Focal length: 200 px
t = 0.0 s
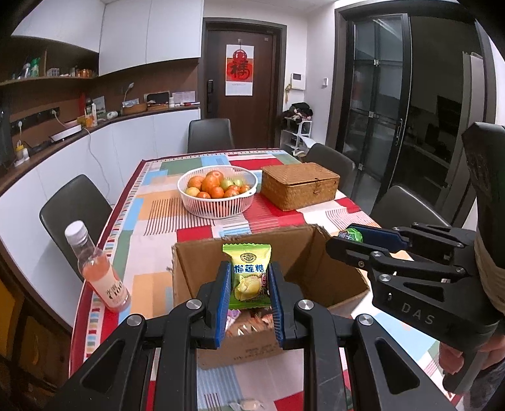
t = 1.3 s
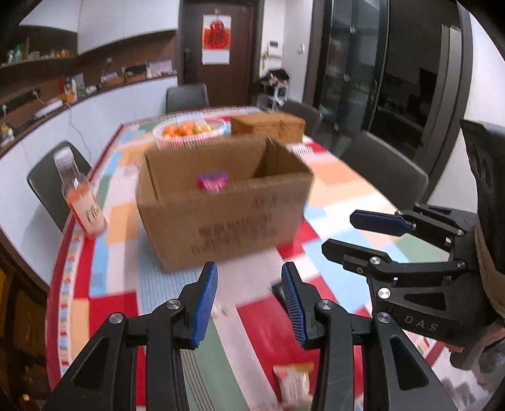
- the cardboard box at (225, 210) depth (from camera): 244 millimetres
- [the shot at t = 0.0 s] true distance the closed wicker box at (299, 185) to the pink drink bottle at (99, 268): 554 millimetres
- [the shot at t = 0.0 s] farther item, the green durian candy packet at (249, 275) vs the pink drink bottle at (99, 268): the pink drink bottle
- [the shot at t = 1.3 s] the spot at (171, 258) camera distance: 266 millimetres
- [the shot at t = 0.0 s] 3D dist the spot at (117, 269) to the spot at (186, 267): 245 millimetres
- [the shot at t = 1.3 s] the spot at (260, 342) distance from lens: 224 millimetres
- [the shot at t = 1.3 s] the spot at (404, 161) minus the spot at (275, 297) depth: 275 millimetres
